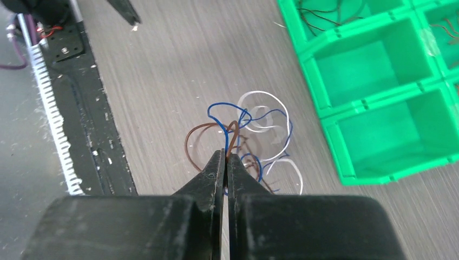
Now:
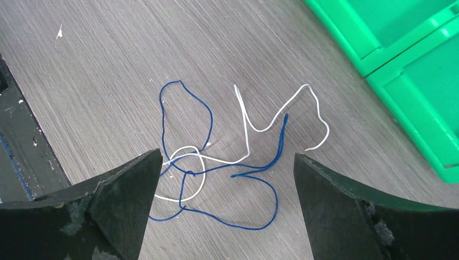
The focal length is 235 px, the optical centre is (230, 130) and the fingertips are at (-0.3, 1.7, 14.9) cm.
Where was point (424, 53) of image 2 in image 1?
[346, 117]
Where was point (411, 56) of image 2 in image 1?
[341, 116]
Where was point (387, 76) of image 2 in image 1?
[329, 122]
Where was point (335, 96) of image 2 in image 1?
[302, 124]
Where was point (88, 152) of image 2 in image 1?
[136, 115]
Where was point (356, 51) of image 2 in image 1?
[318, 103]
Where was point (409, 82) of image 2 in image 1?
[338, 129]
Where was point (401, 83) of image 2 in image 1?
[335, 129]
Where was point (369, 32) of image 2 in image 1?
[327, 96]
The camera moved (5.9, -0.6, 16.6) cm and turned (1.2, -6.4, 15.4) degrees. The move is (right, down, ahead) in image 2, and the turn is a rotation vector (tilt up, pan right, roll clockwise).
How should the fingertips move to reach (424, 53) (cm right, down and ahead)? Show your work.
In image 1: (346, 117)
Lens distortion: small
With the camera's turn undone = (346, 117) rotated by (-1.2, 6.4, -15.4) degrees = (372, 85)
Parallax in x = 372 − 424 = -52 px
Pixels from centre = 372 − 230 = 142 px
Depth = (focal length × move right − pixels from centre × move ahead) / parallax = (235 × 5.9 − 142 × 16.6) / (-52) = (1386.5 − 2357.2) / (-52) = -970.7 / (-52) = 18.7 cm
Right of the camera ≈ 15.6 cm
Down from the camera ≈ -6.2 cm
Offset = (right, down, depth) − fingertips = (15.6, -6.2, 18.7) − (-0.3, 1.7, 14.9) = (15.9, -7.9, 3.8) cm
Between the fingers? no
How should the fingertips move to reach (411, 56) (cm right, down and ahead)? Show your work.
In image 1: (341, 116)
Lens distortion: small
With the camera's turn undone = (341, 116) rotated by (-1.2, 6.4, -15.4) degrees = (367, 86)
Parallax in x = 367 − 411 = -44 px
Pixels from centre = 367 − 230 = 137 px
Depth = (focal length × move right − pixels from centre × move ahead) / parallax = (235 × 5.9 − 137 × 16.6) / (-44) = (1386.5 − 2274.2) / (-44) = -887.7 / (-44) = 20.2 cm
Right of the camera ≈ 15.8 cm
Down from the camera ≈ -6.6 cm
Offset = (right, down, depth) − fingertips = (15.8, -6.6, 20.2) − (-0.3, 1.7, 14.9) = (16.1, -8.3, 5.3) cm
Between the fingers? no
